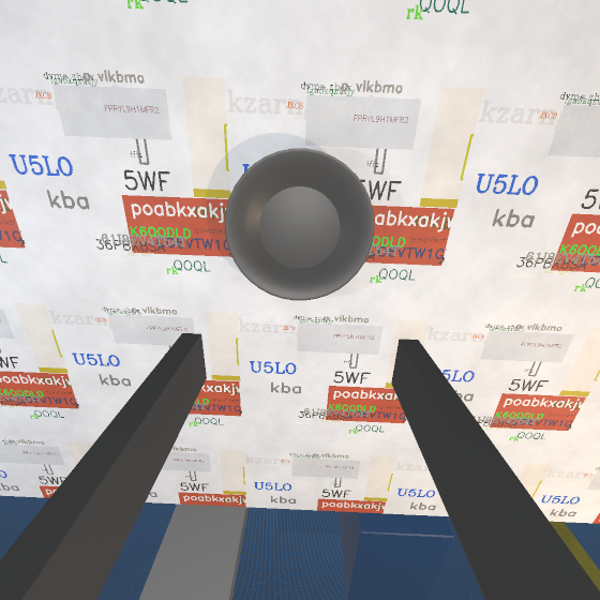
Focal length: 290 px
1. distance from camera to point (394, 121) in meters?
0.306
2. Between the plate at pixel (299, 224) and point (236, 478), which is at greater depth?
point (236, 478)
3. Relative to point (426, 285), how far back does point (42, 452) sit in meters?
0.136
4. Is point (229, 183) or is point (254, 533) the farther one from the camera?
point (254, 533)
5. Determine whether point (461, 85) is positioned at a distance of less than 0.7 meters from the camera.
Yes.
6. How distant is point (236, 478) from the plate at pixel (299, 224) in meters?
0.464
